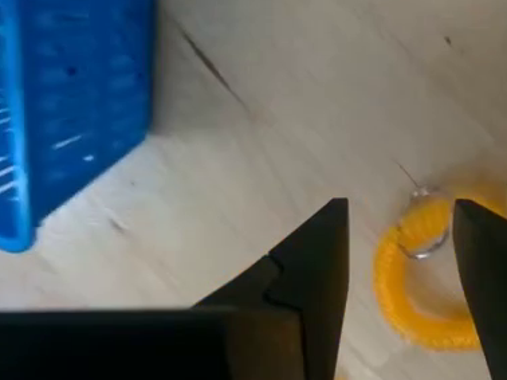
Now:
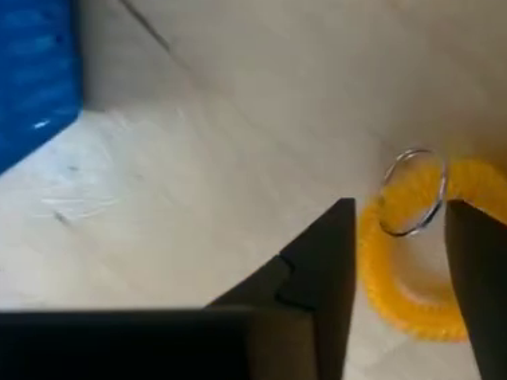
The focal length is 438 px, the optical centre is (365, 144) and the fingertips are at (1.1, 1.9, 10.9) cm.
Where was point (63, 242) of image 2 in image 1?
[118, 248]
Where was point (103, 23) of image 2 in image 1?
[174, 64]
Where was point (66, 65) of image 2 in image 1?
[141, 98]
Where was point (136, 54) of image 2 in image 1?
[199, 89]
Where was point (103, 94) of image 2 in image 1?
[168, 122]
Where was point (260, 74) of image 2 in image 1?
[303, 111]
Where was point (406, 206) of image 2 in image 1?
[421, 232]
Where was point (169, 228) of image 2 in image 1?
[214, 239]
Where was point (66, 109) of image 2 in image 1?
[136, 134]
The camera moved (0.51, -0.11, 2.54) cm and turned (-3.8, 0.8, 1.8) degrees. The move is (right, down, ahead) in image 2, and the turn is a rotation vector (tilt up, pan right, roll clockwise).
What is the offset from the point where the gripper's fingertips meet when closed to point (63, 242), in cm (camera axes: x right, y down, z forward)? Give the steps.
Match in image 1: (118, 248)
Lens distortion: small
With the camera's turn undone = (118, 248) rotated by (3.8, -0.8, -1.8) degrees = (116, 226)
Parallax in x = 116 - 63 = 53 px
Pixels from centre = 116 - 365 = -249 px
Depth = (focal length · move right - pixels from centre · move ahead) / parallax = (438 · 0.51 - (-249) · 2.54) / 53 = (223.38 - (-632.46)) / 53 = 855.84 / 53 = 16.1 cm
Right of the camera = (x - centre x) · depth / focal length = (63 - 365) · 16.1 / 438 = -11.1 cm
Down from the camera = (y - centre y) · depth / focal length = (242 - 144) · 16.1 / 438 = 3.6 cm
Offset = (right, down, depth) - fingertips = (-11.1, 3.6, 16.1) - (1.1, 1.9, 10.9) = (-12.2, 1.7, 5.2) cm
Between the fingers? no
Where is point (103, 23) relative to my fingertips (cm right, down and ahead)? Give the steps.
Match in image 1: (174, 64)
Lens distortion: small
With the camera's turn undone = (174, 64) rotated by (3.8, -0.8, -1.8) degrees = (161, 39)
Parallax in x = 161 - 103 = 58 px
Pixels from centre = 161 - 365 = -204 px
Depth = (focal length · move right - pixels from centre · move ahead) / parallax = (438 · 0.51 - (-204) · 2.54) / 58 = (223.38 - (-518.16)) / 58 = 741.54 / 58 = 12.8 cm
Right of the camera = (x - centre x) · depth / focal length = (103 - 365) · 12.8 / 438 = -7.7 cm
Down from the camera = (y - centre y) · depth / focal length = (23 - 144) · 12.8 / 438 = -3.5 cm
Offset = (right, down, depth) - fingertips = (-7.7, -3.5, 12.8) - (1.1, 1.9, 10.9) = (-8.8, -5.4, 1.9) cm
Between the fingers? no
